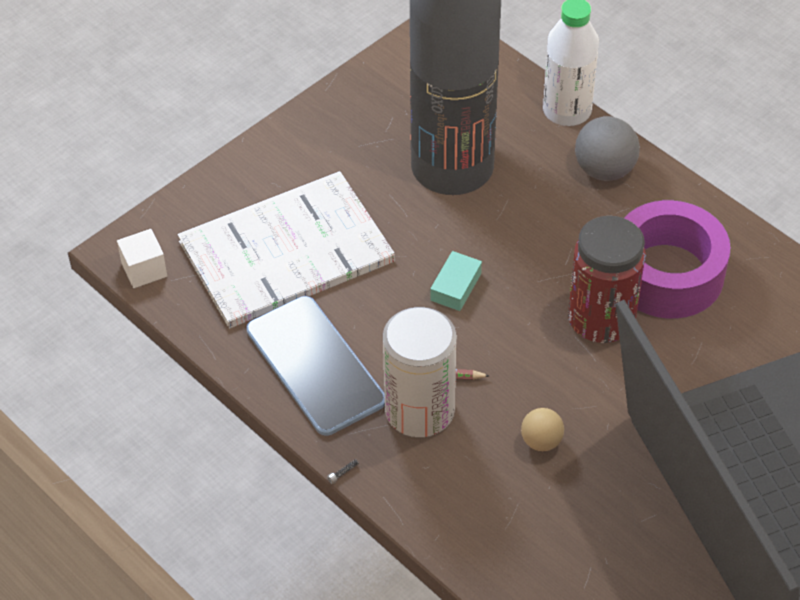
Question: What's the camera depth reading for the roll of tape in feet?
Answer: 5.9 feet

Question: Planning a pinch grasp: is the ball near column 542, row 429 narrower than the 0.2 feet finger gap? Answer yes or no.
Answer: Yes

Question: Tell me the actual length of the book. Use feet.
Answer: 0.6 feet

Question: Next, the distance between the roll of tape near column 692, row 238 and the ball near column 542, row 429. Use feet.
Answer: 1.0 feet

